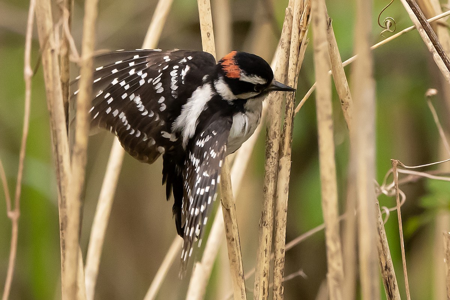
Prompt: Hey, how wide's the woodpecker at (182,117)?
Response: Approx. 8.9 centimetres.

